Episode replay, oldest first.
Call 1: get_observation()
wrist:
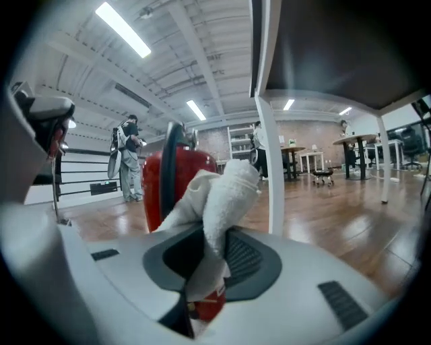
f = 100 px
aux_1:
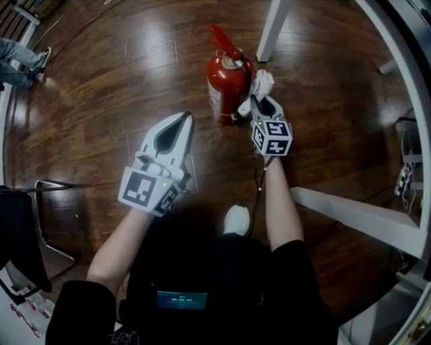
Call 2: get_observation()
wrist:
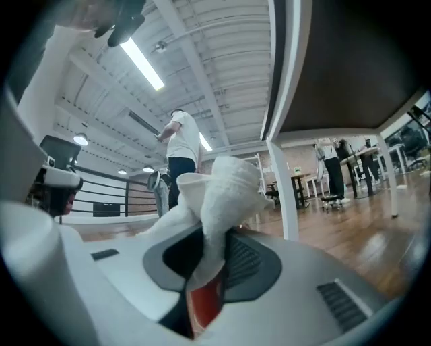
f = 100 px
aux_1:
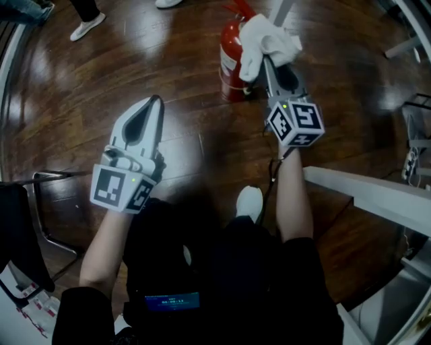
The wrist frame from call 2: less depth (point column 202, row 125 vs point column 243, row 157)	point column 202, row 125
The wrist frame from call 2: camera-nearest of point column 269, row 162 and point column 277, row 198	point column 277, row 198
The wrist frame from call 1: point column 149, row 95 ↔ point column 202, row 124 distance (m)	2.64
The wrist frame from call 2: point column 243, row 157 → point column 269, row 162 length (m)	1.19
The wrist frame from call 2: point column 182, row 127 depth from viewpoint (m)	0.98
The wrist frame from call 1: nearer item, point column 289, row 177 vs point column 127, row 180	point column 127, row 180
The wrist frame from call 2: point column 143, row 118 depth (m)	2.35
